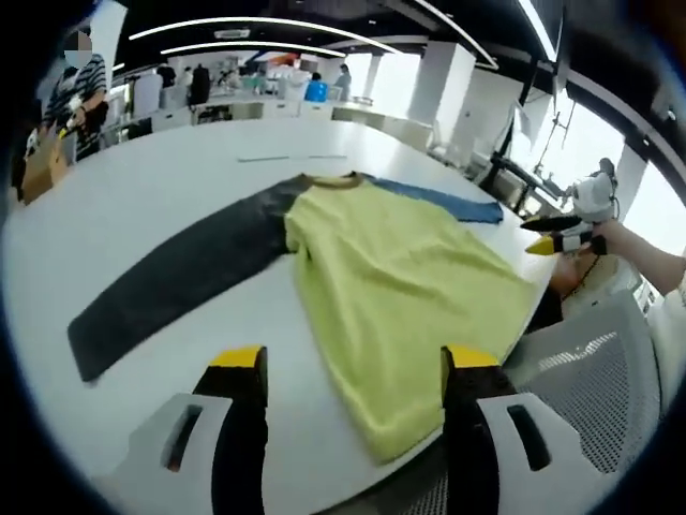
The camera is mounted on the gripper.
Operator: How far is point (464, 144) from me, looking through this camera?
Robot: Depth: 150.3 in.
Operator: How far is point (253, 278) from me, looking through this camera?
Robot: Depth: 8.7 in.
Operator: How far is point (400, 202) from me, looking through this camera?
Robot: Depth: 16.4 in.
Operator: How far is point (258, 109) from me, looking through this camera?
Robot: Depth: 75.8 in.
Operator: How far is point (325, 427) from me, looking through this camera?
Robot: Depth: 5.4 in.
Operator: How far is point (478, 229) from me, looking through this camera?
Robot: Depth: 17.2 in.
